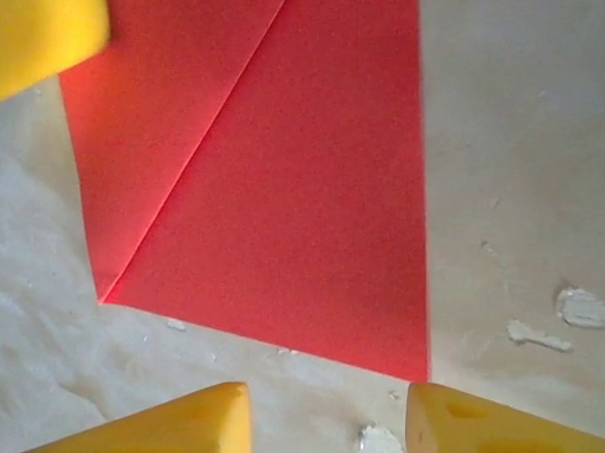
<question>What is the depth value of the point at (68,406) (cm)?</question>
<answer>Roughly 19.6 centimeters.</answer>
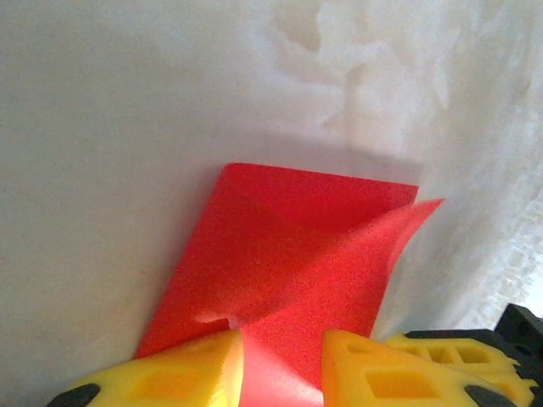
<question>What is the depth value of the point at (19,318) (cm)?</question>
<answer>Roughly 5.8 centimeters.</answer>
